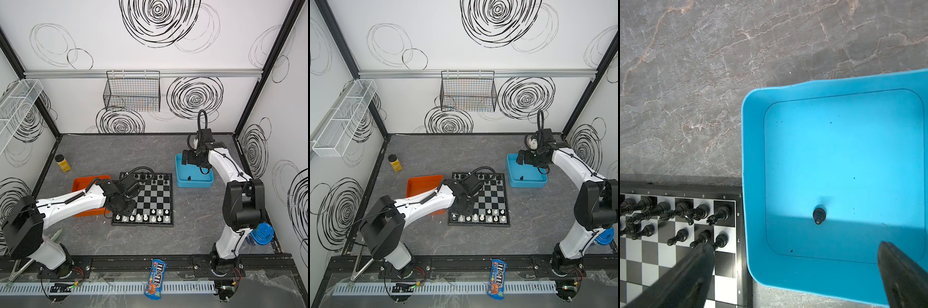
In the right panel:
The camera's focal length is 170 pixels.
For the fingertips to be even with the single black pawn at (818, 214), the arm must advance 0.086 meters.
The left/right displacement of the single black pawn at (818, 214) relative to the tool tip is 0.029 meters to the right.
